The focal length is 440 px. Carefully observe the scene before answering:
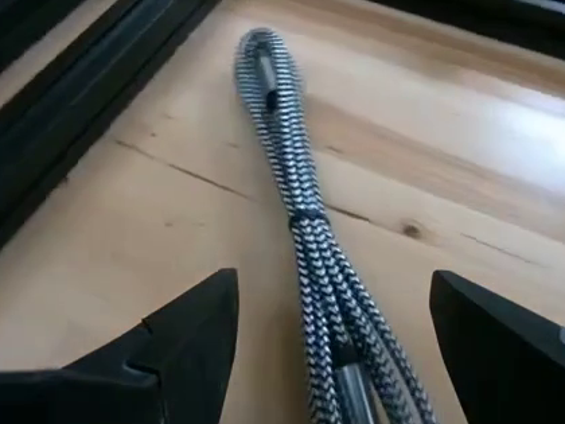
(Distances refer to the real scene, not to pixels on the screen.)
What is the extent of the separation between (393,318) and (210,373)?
66 mm

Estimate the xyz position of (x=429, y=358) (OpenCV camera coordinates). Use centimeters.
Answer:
(4.3, 4.3, 12.3)

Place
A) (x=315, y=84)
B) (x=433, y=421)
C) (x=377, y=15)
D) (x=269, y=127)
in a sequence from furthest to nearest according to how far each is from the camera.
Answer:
(x=377, y=15) → (x=315, y=84) → (x=269, y=127) → (x=433, y=421)

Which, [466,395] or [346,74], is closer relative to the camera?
[466,395]

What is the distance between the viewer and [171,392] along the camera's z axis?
0.064 metres

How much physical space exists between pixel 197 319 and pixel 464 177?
11.9 cm

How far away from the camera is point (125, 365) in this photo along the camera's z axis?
0.203 feet

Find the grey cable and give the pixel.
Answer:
[311,241]

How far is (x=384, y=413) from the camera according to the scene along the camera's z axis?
0.379 ft

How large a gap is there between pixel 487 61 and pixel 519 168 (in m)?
0.057

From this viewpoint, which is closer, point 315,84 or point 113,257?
point 113,257

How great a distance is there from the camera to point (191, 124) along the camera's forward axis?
16.1 cm

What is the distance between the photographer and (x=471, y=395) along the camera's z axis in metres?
0.085

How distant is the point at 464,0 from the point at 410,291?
14.3cm

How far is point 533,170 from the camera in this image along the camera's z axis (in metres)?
0.159

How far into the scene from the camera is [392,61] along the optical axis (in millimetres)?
184

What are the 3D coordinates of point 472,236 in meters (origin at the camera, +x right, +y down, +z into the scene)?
(0.065, 0.008, 0.145)

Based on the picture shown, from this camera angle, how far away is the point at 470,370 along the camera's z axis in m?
0.085
